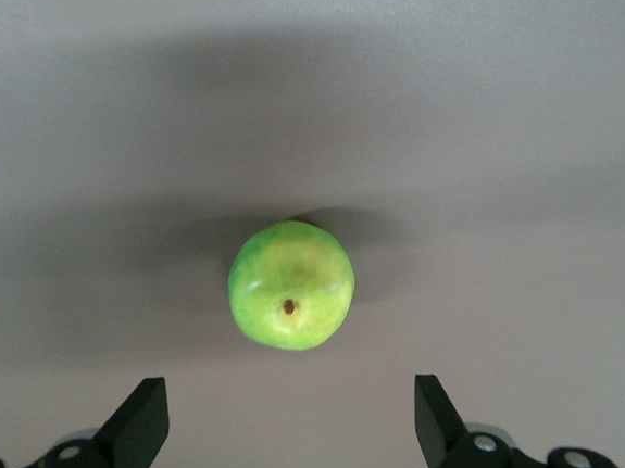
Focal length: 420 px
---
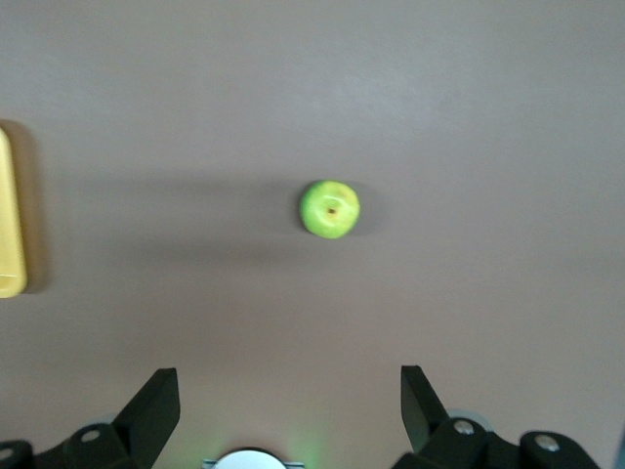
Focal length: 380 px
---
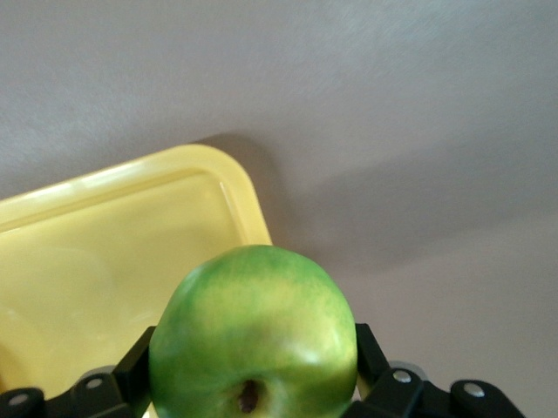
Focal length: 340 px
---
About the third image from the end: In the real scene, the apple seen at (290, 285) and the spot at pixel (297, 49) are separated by 14.1 cm, point to point.
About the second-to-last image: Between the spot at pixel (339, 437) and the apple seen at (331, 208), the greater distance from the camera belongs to the spot at pixel (339, 437).
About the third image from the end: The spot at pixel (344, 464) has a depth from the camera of 42.5 cm.
